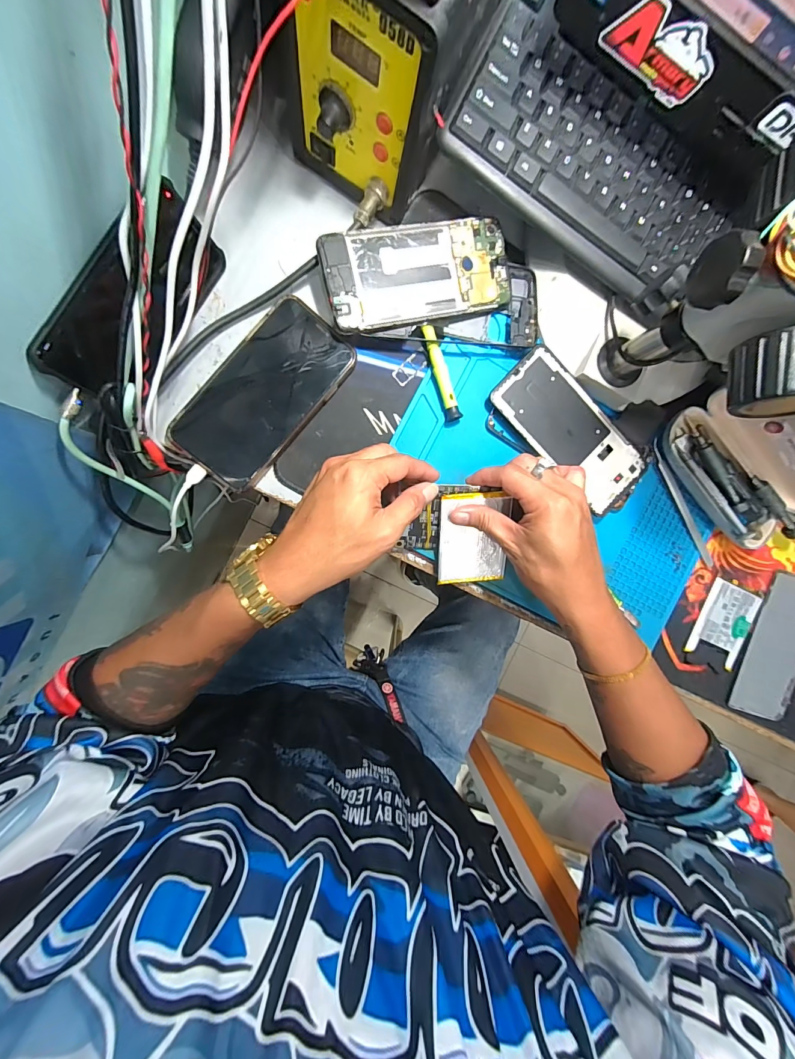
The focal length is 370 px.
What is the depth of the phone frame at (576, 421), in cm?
34.8
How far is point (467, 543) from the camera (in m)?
0.329
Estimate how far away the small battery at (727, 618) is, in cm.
40.2
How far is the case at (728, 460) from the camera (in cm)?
35.4
